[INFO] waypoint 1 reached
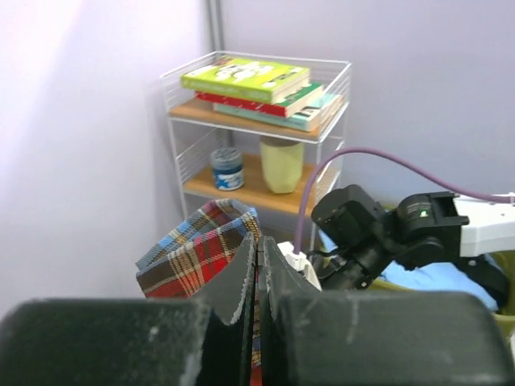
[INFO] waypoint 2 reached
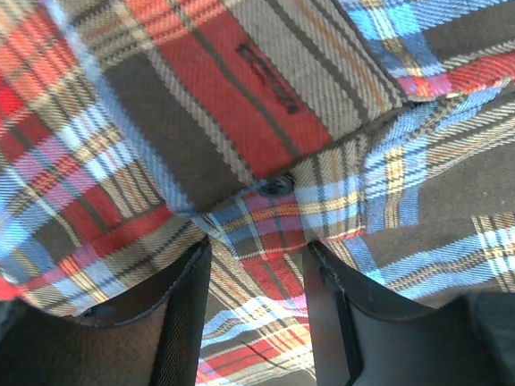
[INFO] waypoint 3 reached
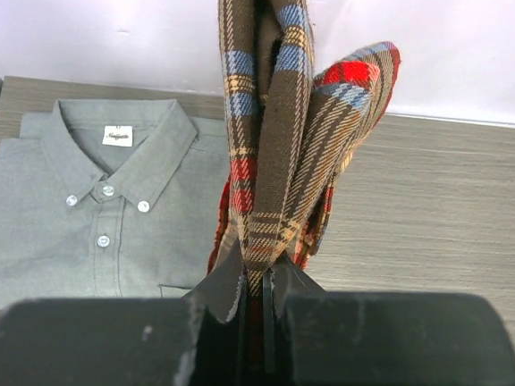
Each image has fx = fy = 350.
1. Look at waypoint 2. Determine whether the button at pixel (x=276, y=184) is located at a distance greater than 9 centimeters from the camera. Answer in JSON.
{"value": true}
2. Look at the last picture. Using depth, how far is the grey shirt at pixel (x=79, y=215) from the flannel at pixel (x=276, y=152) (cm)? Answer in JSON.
{"value_cm": 35}
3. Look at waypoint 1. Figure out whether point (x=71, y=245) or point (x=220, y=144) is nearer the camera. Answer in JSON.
{"value": "point (x=71, y=245)"}
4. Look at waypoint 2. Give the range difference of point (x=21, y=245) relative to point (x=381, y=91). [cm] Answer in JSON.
{"value_cm": 3}
